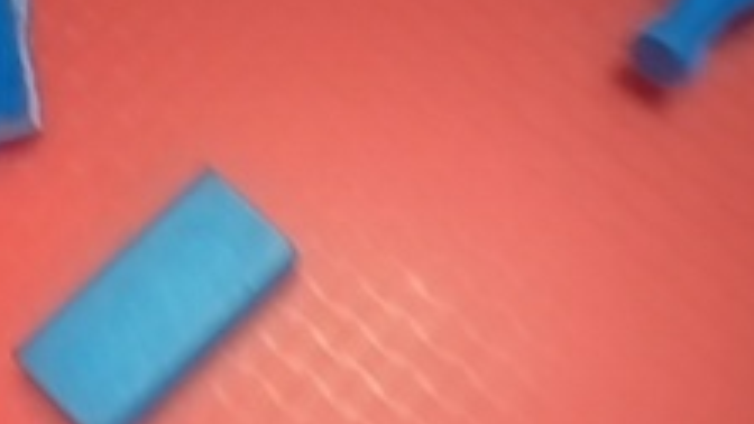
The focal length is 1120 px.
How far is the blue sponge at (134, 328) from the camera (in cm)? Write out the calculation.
True span ≈ 6.1 cm
Endpoints: (58, 405), (254, 210)
Span in the image = √((254 - 58)² + (405 - 210)²) = 276 px
Depth = focal length × true span / span in the image = 1120 × 6.1 / 276 = 24.8 cm
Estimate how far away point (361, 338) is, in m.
0.257
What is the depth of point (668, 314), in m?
0.261
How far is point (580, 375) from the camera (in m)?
0.257
